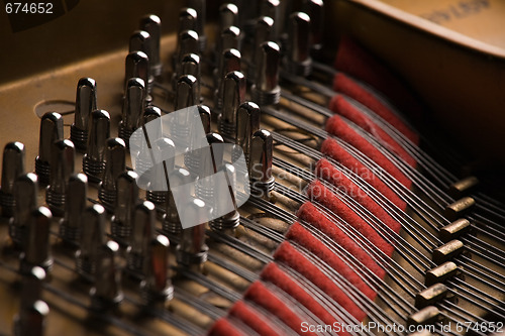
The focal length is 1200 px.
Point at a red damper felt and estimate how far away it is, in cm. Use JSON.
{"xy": [316, 277], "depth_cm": 47.1}
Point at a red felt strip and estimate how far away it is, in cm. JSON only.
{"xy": [347, 215], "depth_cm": 50.2}
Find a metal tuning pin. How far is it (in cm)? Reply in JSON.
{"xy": [140, 237], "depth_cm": 45.3}
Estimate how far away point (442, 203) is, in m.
0.539
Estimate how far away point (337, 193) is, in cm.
51.0
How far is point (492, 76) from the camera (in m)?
0.544
